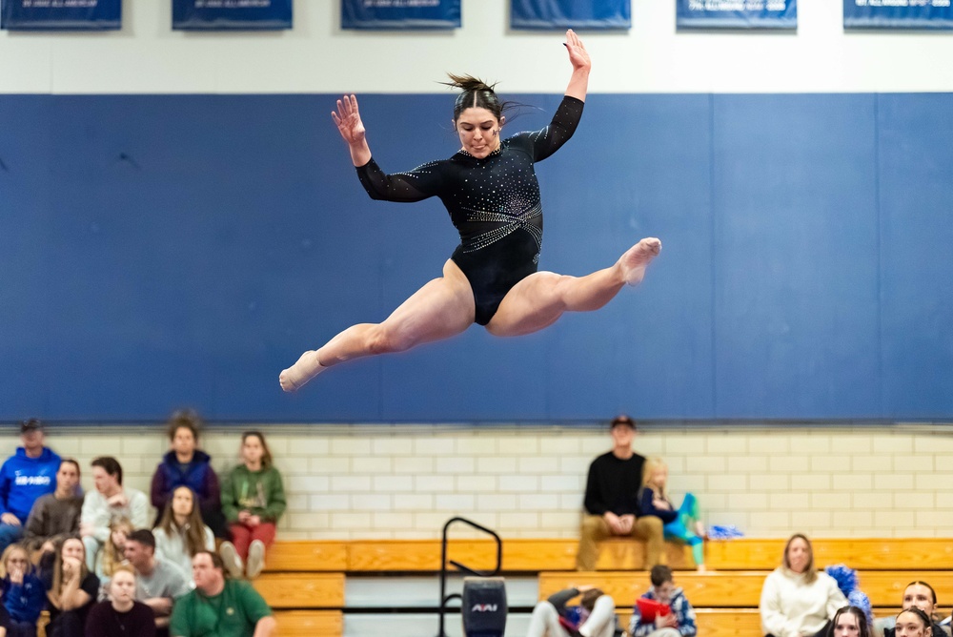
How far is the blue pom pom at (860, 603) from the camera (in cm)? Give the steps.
Edge pixels: (848, 594), (873, 620)
True span ≈ 25.5 cm
Span in the image = √((873 − 848)² + (620 − 594)²) = 36 px
Focal length ≈ 2320 px
Depth = focal length × true span ÷ span in the image = 2320 × 25.5 ÷ 36 = 1643.3 cm
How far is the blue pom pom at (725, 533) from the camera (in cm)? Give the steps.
Edge pixels: (706, 533), (743, 533)
True span ≈ 30.6 cm
Span in the image = 743 − 706 = 37 px
Depth = focal length × true span ÷ span in the image = 2320 × 30.6 ÷ 37 = 1918.7 cm
